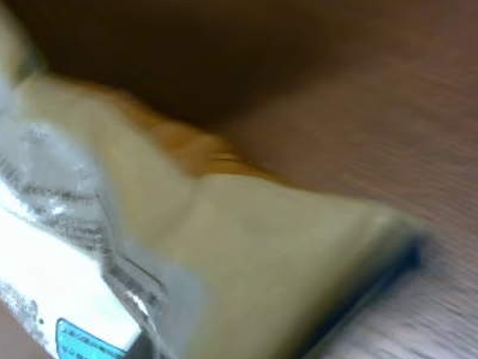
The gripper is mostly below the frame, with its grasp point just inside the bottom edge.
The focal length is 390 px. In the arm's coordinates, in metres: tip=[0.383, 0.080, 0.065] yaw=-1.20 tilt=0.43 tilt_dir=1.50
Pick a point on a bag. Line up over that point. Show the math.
Bag: at (180, 227)
Going straight down, the gripper lands at: (255, 246)
Gap right in the picture ≈ -0.007 m
Gap up in the picture ≈ 0.025 m
Picture right, in the arm's axes = (cos(yaw), sin(yaw)) = (cos(-1.20), sin(-1.20)) = (0.362, -0.932)
Picture up, in the arm's axes = (-sin(yaw), cos(yaw)) = (0.932, 0.362)
Move = gap right × picture right + gap up × picture up = -0.007 × (0.362, -0.932) + 0.025 × (0.932, 0.362) = (0.021, 0.016) m
Target = tip + move = (0.383, 0.080) + (0.021, 0.016) = (0.404, 0.096) m
Length of the move = √(0.021² + 0.016²) = 0.026 m
Lined up before moving (within 0.02 m)? 0.026 ≥ 0.02, so no
